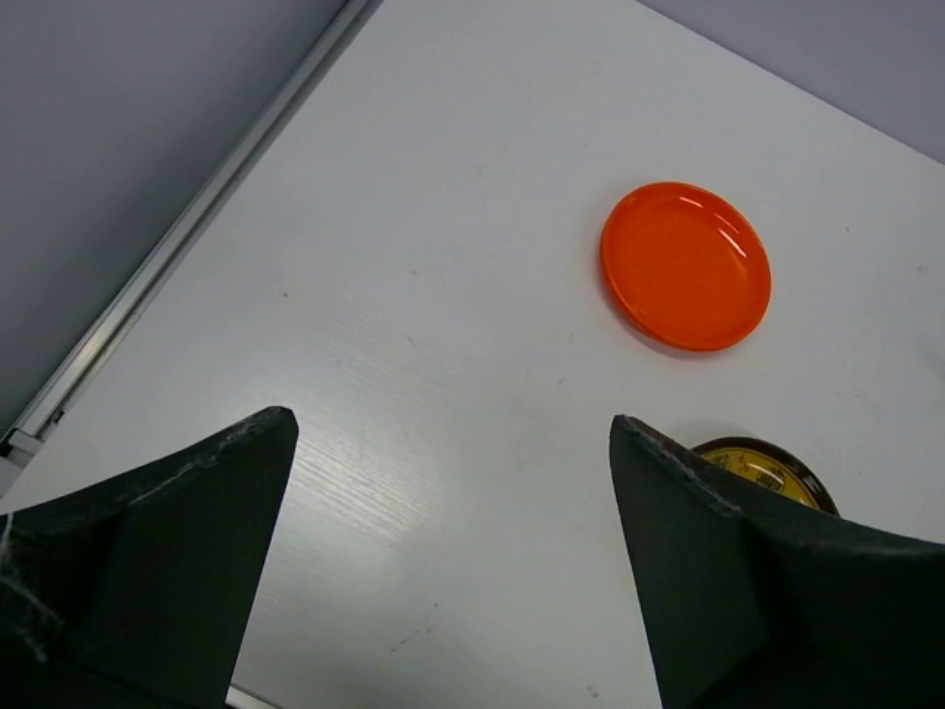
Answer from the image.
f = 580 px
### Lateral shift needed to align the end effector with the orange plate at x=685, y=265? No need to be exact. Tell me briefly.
Around 18 cm right.

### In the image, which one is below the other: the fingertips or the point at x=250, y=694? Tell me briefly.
The point at x=250, y=694 appears below the fingertips in the image.

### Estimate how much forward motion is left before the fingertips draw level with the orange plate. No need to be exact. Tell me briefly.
29 cm forward.

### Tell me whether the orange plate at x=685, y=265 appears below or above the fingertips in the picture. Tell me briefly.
In the picture, the orange plate at x=685, y=265 is above the fingertips.

